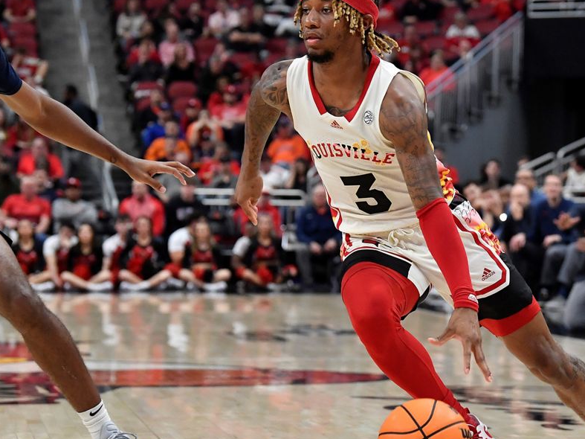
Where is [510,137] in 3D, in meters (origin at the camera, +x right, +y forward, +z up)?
(3.67, 19.38, 1.38)

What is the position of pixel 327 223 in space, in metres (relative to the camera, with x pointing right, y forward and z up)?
(0.48, 15.77, -0.06)

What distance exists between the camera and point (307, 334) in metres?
10.5

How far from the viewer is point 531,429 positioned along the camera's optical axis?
232 inches

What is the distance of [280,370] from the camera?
8.09m

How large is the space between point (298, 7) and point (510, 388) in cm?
357

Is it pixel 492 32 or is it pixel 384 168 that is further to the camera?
pixel 492 32

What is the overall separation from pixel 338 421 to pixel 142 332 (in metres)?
4.62

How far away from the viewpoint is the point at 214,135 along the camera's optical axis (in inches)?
694

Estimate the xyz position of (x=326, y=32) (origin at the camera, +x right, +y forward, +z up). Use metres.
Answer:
(0.13, 4.34, 0.70)

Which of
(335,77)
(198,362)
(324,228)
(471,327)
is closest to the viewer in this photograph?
(471,327)

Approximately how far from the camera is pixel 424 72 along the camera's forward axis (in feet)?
63.1

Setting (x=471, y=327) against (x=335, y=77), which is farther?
(x=335, y=77)

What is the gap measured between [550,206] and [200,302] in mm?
4347

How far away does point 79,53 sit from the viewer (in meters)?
21.8

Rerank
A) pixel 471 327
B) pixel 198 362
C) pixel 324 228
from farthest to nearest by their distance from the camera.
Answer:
pixel 324 228 → pixel 198 362 → pixel 471 327

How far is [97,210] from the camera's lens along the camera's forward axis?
1733cm

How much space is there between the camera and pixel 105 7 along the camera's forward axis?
23.3m

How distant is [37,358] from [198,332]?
612 cm

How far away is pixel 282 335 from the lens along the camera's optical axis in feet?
33.9

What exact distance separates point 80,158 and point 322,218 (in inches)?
175

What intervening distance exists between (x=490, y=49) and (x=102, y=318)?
374 inches

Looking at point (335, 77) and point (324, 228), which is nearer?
point (335, 77)
